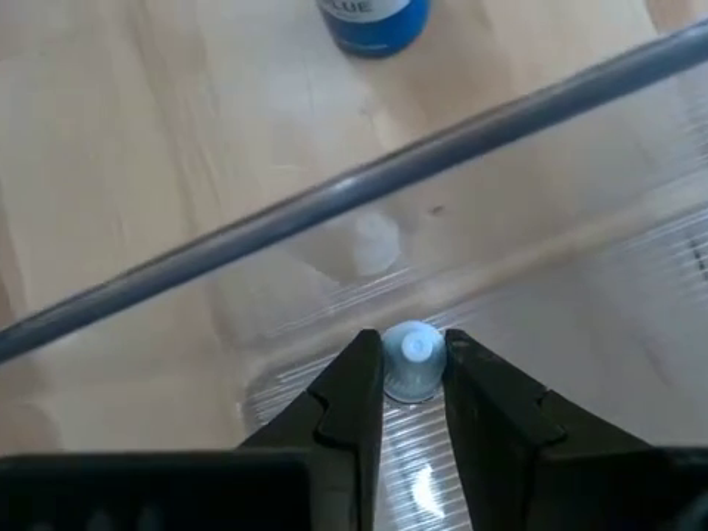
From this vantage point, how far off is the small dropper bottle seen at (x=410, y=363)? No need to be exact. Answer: 10 cm
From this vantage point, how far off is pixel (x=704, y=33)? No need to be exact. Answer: 14 cm
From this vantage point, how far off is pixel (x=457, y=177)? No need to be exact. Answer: 15 cm
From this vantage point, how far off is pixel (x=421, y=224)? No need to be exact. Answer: 15 cm
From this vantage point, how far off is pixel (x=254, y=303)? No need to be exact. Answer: 16 cm
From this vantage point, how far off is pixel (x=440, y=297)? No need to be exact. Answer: 14 cm
